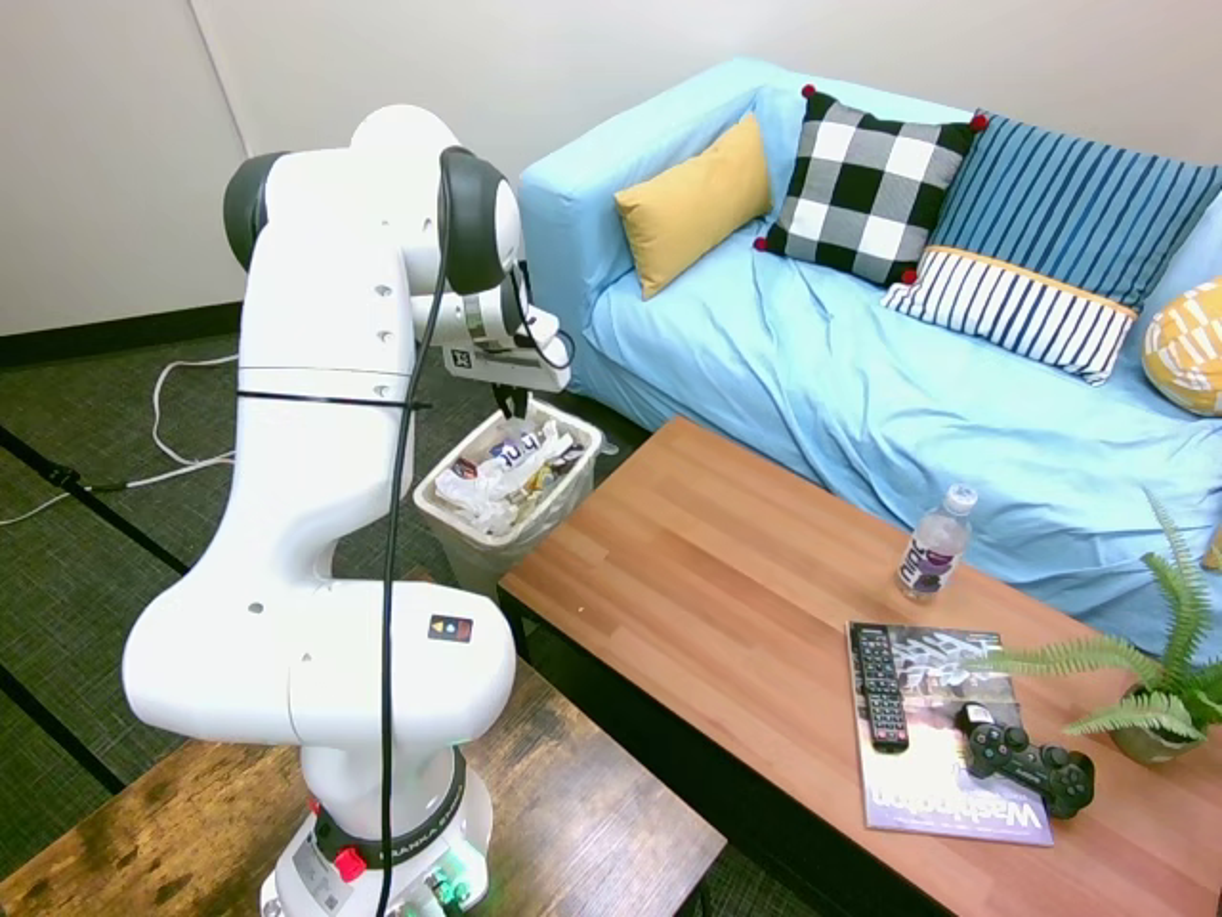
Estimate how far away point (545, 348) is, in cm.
106.9
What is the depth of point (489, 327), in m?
0.940
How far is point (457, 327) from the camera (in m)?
0.933
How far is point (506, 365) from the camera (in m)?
1.110
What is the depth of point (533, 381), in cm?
110.9
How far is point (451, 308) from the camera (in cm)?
92.3
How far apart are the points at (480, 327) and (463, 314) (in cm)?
2.7
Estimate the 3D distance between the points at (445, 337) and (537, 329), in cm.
16.0
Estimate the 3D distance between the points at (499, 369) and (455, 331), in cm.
18.8
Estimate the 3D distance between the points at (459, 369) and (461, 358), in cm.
2.4
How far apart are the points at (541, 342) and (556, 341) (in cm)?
4.7
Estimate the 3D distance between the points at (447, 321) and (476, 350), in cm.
19.0
